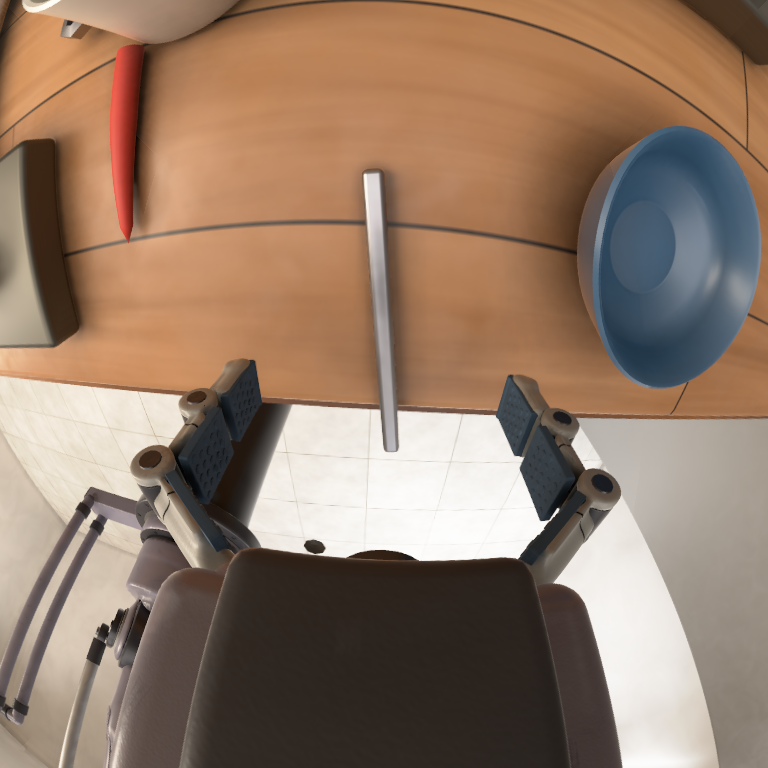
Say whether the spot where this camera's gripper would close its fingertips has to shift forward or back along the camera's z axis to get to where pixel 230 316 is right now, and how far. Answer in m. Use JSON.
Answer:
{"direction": "forward", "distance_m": 0.024}

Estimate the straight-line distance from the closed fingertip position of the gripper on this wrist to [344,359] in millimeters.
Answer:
46

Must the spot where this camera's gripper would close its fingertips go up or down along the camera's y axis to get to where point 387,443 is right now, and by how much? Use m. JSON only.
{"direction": "down", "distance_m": 0.035}

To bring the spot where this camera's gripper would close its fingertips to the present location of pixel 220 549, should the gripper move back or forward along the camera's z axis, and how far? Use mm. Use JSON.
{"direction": "back", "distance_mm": 74}

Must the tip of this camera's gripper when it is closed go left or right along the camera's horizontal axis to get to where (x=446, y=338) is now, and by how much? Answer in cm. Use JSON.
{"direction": "right", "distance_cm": 3.4}

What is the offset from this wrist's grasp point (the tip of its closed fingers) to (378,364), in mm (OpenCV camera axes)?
(-1, -12, 31)

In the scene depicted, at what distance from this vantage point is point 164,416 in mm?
1380

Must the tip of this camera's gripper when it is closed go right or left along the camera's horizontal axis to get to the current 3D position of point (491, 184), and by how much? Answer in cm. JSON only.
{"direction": "right", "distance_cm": 5.1}

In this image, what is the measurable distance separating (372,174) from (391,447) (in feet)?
0.495

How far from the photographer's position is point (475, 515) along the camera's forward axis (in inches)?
67.88

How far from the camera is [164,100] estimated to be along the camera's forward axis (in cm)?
9.7

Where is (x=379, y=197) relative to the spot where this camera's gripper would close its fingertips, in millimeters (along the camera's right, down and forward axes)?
(-1, -81, -13)

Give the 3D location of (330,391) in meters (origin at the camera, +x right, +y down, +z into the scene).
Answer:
(-0.031, 0.004, 0.189)

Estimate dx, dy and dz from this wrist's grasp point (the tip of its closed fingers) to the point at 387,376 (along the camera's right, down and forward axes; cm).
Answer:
(0.3, -0.6, 3.4)

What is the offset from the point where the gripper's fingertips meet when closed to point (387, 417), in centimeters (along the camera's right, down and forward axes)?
(0.3, 1.8, 4.9)

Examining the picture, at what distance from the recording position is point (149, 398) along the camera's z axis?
1324 millimetres

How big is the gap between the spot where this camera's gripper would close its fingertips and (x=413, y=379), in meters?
0.048

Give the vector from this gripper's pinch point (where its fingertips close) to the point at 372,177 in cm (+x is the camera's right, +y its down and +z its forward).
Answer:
(-0.4, -8.9, -1.8)
